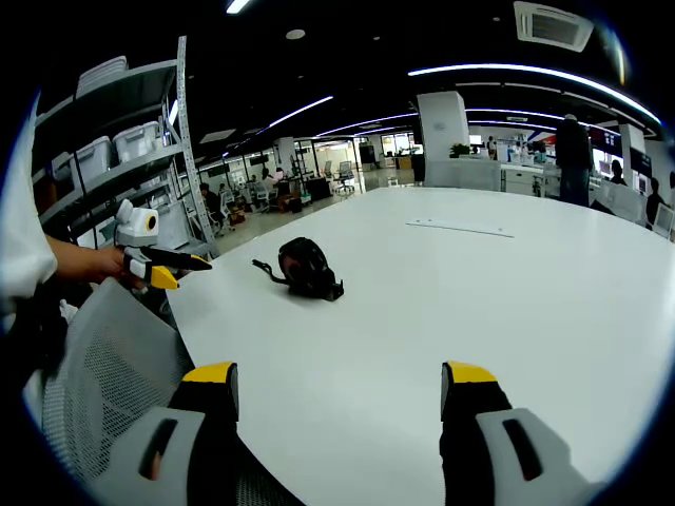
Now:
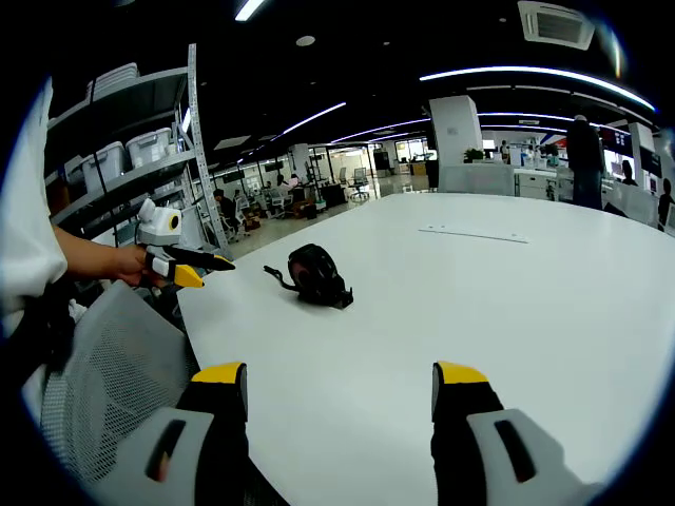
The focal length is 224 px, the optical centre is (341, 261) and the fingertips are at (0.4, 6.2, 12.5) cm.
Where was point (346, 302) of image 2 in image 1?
[337, 294]
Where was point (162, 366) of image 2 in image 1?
[155, 364]
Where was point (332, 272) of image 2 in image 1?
[323, 265]
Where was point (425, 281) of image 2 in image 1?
[414, 274]
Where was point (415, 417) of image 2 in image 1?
[418, 416]
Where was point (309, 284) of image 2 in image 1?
[300, 277]
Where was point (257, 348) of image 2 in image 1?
[250, 342]
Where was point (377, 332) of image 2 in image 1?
[369, 324]
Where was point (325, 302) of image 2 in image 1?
[316, 294]
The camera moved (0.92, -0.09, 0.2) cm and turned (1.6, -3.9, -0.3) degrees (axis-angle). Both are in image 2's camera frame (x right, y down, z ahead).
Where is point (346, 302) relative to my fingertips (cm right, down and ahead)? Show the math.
Same point in image 1: (337, 294)
Lens distortion: small
Without the rotation = (337, 294) rotated by (-1.6, 3.9, 0.3) degrees = (352, 300)
Disparity in x = 352 − 346 = 6 px, too small to triangulate
Estimated depth ≈ 32.3 cm
Right of the camera = (x − centre x) × depth / focal length = (346 − 341) × 32.3 / 224 = 0.7 cm
Down from the camera = (y − centre y) × depth / focal length = (302 − 261) × 32.3 / 224 = 5.9 cm
Offset = (right, down, depth) − fingertips = (0.7, 5.9, 32.3) − (0.4, 6.2, 12.5) = (0.3, -0.3, 19.8) cm
Between the fingers? no
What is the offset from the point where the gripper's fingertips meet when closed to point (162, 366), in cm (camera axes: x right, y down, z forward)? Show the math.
Same point in image 1: (155, 364)
Lens distortion: too large to triangulate
Estimated depth ≈ 19.8 cm
Right of the camera ≈ -23.4 cm
Down from the camera ≈ 13.8 cm
Offset = (right, down, depth) − fingertips = (-23.4, 13.8, 19.8) − (0.4, 6.2, 12.5) = (-23.8, 7.6, 7.3) cm
Between the fingers? no
